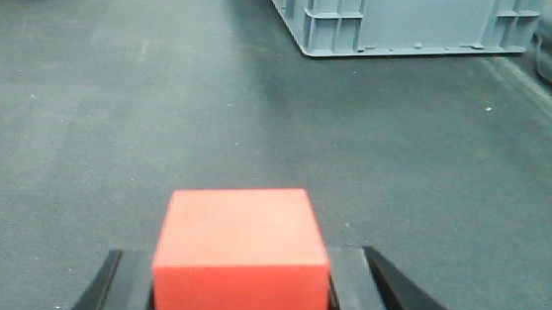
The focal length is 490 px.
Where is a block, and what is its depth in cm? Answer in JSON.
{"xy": [240, 267], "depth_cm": 9.3}
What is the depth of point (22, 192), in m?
0.520
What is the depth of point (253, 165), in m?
0.580
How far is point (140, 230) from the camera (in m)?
0.476
